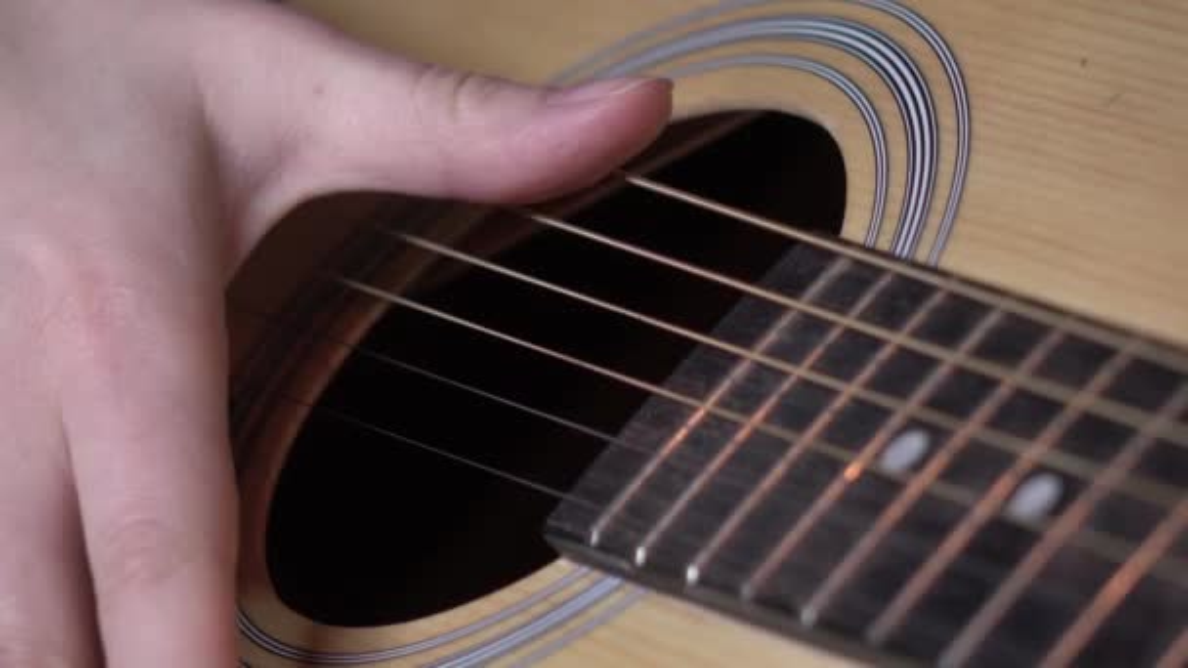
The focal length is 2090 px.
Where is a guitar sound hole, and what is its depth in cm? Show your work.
Position in the image: (475, 516)
Endpoints: (284, 598), (807, 122)
Span in the image = √((807 - 284)² + (598 - 122)²) = 707 px
Physical span ≈ 9.8 cm
Depth = focal length · physical span / span in the image = 2090 · 9.8 / 707 = 29.0 cm
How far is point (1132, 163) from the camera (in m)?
0.26
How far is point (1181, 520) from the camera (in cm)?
21.5
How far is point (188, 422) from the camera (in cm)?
25.3
